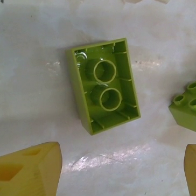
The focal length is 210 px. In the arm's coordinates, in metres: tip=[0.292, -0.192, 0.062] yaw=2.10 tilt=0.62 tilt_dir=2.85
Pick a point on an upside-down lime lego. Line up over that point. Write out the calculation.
Upside-down lime lego: at (105, 85)
Where the gripper would land: (101, 136)
Offset right in the picture ≈ 0.005 m
Offset up in the picture ≈ 0.027 m
Picture right, in the arm's axes = (cos(yaw), sin(yaw)) = (cos(2.10), sin(2.10)) = (-0.505, 0.863)
Picture up, in the arm's axes = (-sin(yaw), cos(yaw)) = (-0.863, -0.505)
Move = offset right × picture right + offset up × picture up = 0.005 × (-0.505, 0.863) + 0.027 × (-0.863, -0.505) = (-0.026, -0.009) m
New position = tip + move = (0.292, -0.192) + (-0.026, -0.009) = (0.266, -0.201) m
Distance to move = √((-0.026)² + (-0.009)²) = 0.028 m
Lined up already (within 0.02 m)? 0.028 ≥ 0.02, so no
